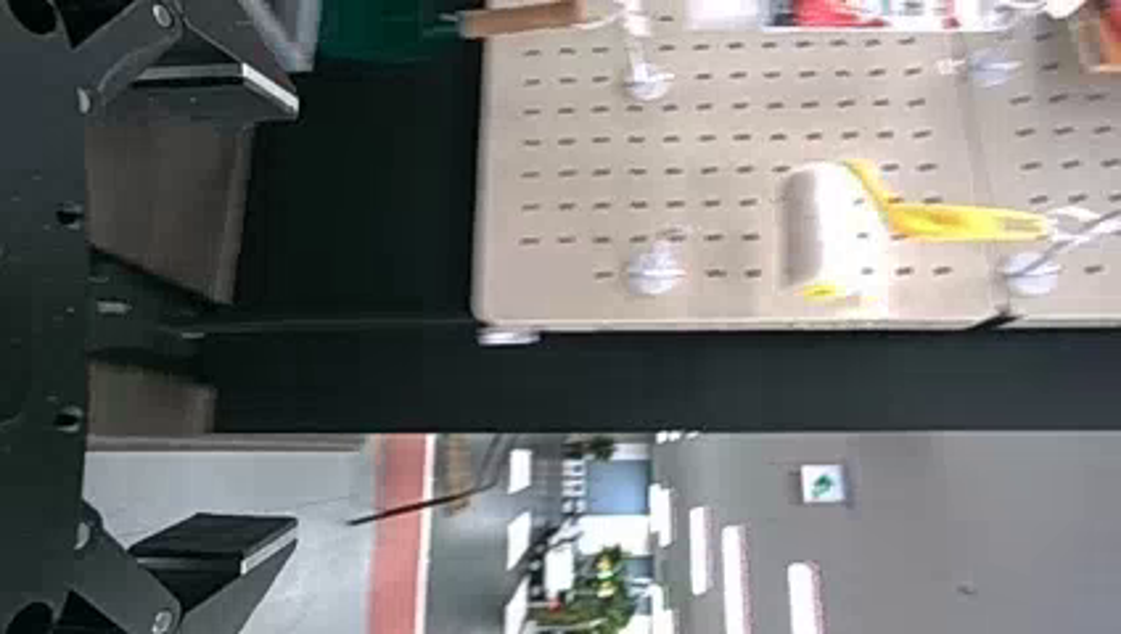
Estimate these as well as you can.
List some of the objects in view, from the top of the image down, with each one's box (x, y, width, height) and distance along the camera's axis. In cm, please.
beige pegboard: [473, 5, 532, 325], 47.0 cm
beige pegboard: [973, 18, 148, 310], 45.9 cm
yellow paint roller: [780, 161, 270, 138], 34.7 cm
ceiling light: [508, 449, 23, 45], 392.5 cm
green exit sign: [801, 465, 48, 40], 376.1 cm
ceiling light: [648, 483, 24, 64], 441.1 cm
ceiling light: [690, 507, 21, 87], 408.8 cm
ceiling light: [508, 512, 23, 59], 431.4 cm
ceiling light: [722, 526, 29, 108], 385.2 cm
green plant: [531, 547, 106, 87], 440.5 cm
ceiling light: [788, 563, 37, 71], 365.3 cm

